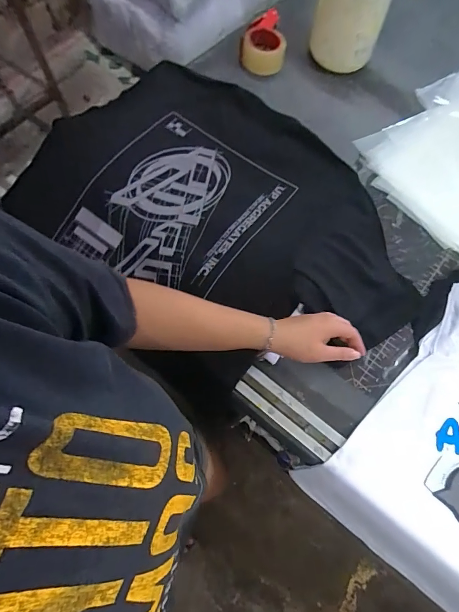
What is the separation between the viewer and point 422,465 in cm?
56.4

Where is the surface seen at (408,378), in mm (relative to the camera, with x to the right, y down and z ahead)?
(325, 134, 633)

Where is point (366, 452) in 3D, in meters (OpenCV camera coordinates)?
(0.225, 0.241, 0.570)

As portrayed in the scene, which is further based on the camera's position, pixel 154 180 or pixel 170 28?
pixel 170 28

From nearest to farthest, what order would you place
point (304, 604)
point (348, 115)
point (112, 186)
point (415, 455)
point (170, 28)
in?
point (415, 455), point (112, 186), point (348, 115), point (304, 604), point (170, 28)

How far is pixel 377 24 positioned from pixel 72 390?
1095mm

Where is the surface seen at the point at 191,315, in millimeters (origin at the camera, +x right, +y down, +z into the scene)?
(-42, 15, 452)

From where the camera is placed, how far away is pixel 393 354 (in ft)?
2.17

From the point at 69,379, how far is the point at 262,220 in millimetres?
506

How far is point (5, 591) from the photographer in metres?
0.18

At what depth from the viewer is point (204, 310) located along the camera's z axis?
1.498ft

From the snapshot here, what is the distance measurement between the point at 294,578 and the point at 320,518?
0.688ft

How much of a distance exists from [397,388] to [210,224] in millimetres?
442

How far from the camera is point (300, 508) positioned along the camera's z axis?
1259 mm

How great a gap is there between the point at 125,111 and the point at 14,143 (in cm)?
127.6

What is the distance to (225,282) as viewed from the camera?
0.62m

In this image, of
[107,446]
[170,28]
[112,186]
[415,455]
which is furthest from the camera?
[170,28]

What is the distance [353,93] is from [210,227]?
616 mm

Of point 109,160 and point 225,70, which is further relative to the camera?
point 225,70

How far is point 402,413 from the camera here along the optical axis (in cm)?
60.8

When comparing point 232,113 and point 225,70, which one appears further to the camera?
point 225,70

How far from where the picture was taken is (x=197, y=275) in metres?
0.63

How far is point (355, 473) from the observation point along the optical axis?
0.54 meters
